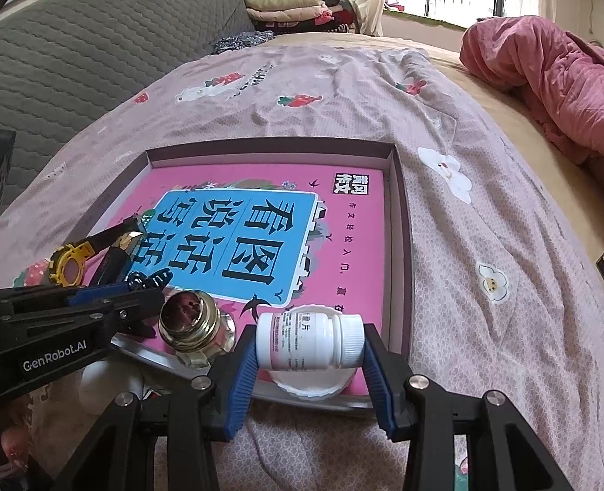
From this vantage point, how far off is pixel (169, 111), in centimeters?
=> 45.0 cm
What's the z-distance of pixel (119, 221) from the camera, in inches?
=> 9.6 in
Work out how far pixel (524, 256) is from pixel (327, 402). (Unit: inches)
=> 8.0 in
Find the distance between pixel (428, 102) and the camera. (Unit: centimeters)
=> 38.5 cm
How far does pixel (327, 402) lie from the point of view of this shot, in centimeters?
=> 10.6 cm
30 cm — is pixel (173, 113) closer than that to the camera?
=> nope
